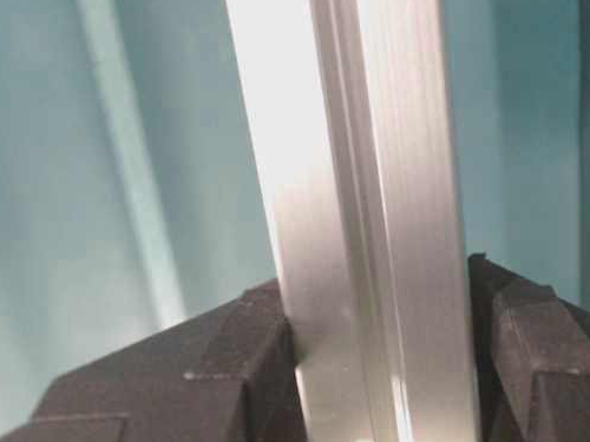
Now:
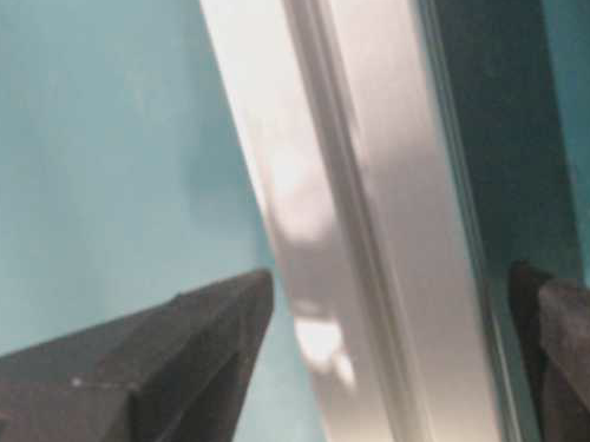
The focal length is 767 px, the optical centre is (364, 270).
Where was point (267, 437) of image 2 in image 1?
[111, 236]
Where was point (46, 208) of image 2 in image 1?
out of view
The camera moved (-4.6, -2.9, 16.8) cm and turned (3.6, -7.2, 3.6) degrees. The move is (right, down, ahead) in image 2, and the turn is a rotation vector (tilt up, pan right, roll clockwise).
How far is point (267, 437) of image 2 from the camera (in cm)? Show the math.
Match in image 1: (111, 236)
Lens distortion: small
Corrected for the turn = (111, 236) rotated by (-3.6, 7.2, -3.6) degrees = (214, 297)
Shift in y = 297 - 437 = -140 px
Pixels from centre = 297 - 270 = 27 px
Depth = (focal length * move down - pixels from centre * move ahead) / shift = (767 * (-2.9) - 27 * 16.8) / (-140) = (-2224.3 - 453.6) / (-140) = -2677.9 / (-140) = 19.1 cm
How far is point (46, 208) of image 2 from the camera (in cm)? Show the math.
Match in image 1: out of view, so can't triangulate
Depth by eye ~ 17.8 cm
